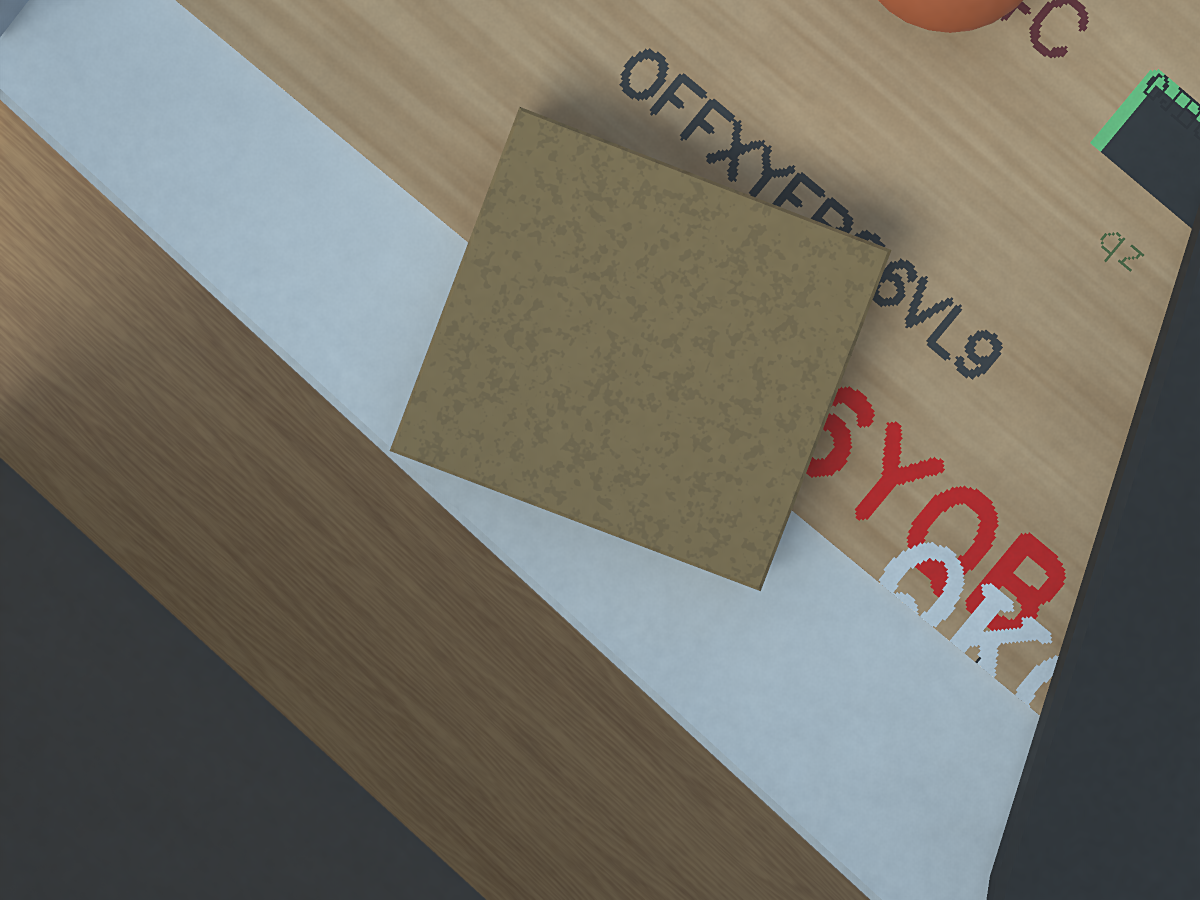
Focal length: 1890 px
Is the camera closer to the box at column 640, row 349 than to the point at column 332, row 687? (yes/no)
yes
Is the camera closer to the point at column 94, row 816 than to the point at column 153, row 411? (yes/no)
yes
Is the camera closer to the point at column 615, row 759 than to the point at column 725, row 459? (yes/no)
no
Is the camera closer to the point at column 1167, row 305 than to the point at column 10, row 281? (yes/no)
yes
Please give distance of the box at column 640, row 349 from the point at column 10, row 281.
95.0 centimetres
